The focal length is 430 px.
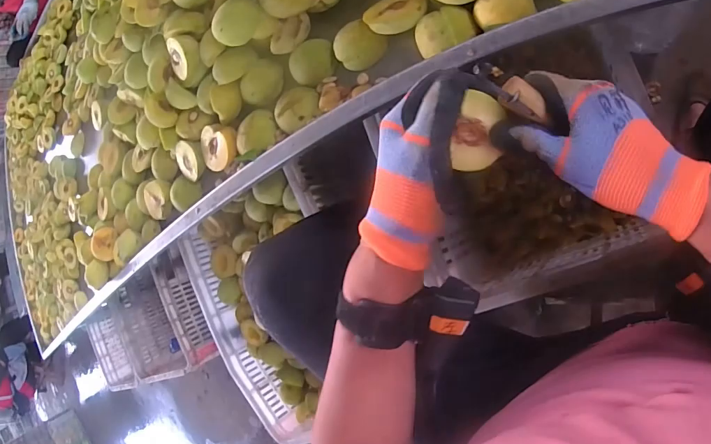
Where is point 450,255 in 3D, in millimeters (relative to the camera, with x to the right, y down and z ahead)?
(144, 50, 643)

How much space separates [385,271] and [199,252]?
0.703 meters

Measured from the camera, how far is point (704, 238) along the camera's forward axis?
200mm

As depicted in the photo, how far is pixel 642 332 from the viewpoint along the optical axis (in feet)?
0.961

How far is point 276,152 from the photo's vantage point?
46.5cm

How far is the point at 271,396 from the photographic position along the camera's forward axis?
0.853 m

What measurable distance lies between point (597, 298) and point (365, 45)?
59.6 centimetres

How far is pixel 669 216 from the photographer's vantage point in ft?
0.688

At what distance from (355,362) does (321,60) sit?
32.1cm

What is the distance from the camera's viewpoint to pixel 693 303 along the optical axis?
0.908 feet

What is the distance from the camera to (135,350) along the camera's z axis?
4.045 feet

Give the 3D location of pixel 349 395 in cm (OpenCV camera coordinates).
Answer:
(-0.8, 13.5, 32.0)

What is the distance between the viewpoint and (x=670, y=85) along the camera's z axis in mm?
593

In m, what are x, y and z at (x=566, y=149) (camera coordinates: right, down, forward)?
(0.130, -0.050, 0.247)

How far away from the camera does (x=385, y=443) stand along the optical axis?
338 millimetres
